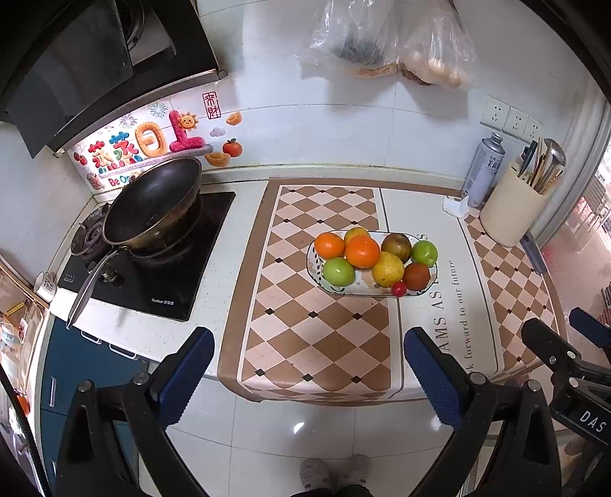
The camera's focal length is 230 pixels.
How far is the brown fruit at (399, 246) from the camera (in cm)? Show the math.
Physical size ~ 6.2 cm
Opposite edges: (384, 238), (411, 253)
Size in pixels = sqrt((411 - 384)**2 + (253 - 238)**2) = 31 px
Distance = focal length * physical size / size in pixels = 230 * 6.2 / 31 = 46.0 cm
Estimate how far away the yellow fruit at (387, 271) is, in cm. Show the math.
Physical size ~ 6.3 cm
Opposite edges: (380, 286), (396, 256)
Size in pixels = sqrt((396 - 380)**2 + (286 - 256)**2) = 34 px
Distance = focal length * physical size / size in pixels = 230 * 6.3 / 34 = 42.6 cm
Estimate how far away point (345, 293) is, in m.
0.43
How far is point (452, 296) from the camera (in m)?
0.43
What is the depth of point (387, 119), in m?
0.50
